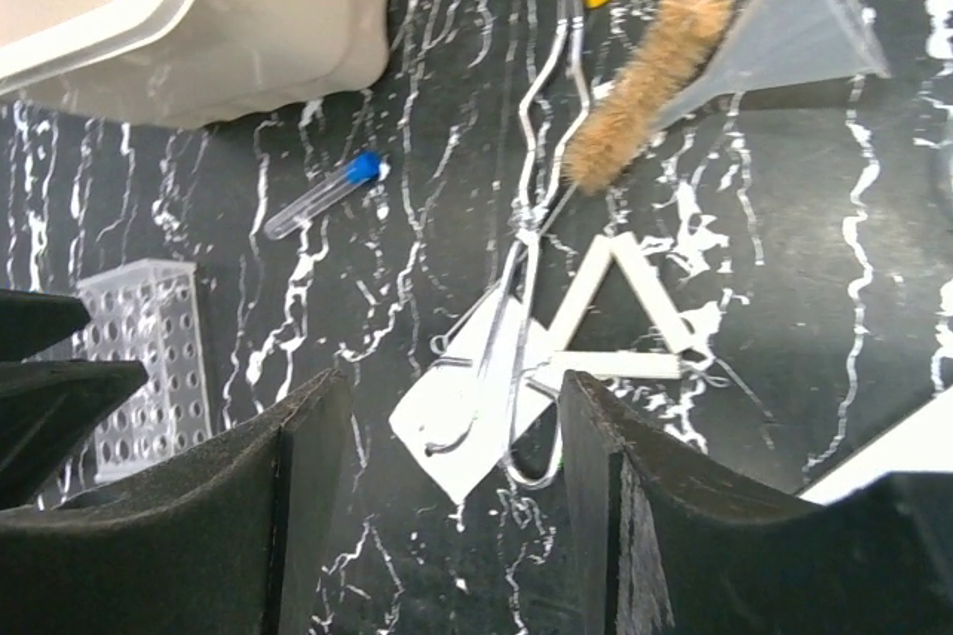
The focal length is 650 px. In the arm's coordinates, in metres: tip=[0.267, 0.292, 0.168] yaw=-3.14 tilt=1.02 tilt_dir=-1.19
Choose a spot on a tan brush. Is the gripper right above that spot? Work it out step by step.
Tan brush: at (695, 5)
Where the gripper would land: (635, 362)
Gap right in the image: about 0.032 m
Gap up in the image: about 0.138 m
Image right, in the arm's axes = (cos(yaw), sin(yaw)) = (cos(-3.14), sin(-3.14)) = (-1.000, -0.002)
Image up, in the arm's axes = (-sin(yaw), cos(yaw)) = (0.002, -1.000)
Move = gap right * image right + gap up * image up = 0.032 * (-1.000, -0.002) + 0.138 * (0.002, -1.000) = (-0.032, -0.138) m
New position = tip + move = (0.267, 0.292) + (-0.032, -0.138) = (0.235, 0.154) m
Length of the move = sqrt((-0.032)^2 + (-0.138)^2) = 0.142 m
Lined up (within 0.02 m)? 0.142 >= 0.02, so no
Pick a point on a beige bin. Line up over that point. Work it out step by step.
Beige bin: at (92, 20)
Where the gripper would land: (635, 362)
Gap right in the image: about -0.155 m
Gap up in the image: about 0.126 m
Image right, in the arm's axes = (cos(yaw), sin(yaw)) = (cos(-3.14), sin(-3.14)) = (-1.000, -0.002)
Image up, in the arm's axes = (-sin(yaw), cos(yaw)) = (0.002, -1.000)
Move = gap right * image right + gap up * image up = -0.155 * (-1.000, -0.002) + 0.126 * (0.002, -1.000) = (0.155, -0.126) m
New position = tip + move = (0.267, 0.292) + (0.155, -0.126) = (0.422, 0.166) m
Length of the move = sqrt(0.155^2 + (-0.126)^2) = 0.200 m
Lined up before the move (within 0.02 m)? 0.200 >= 0.02, so no
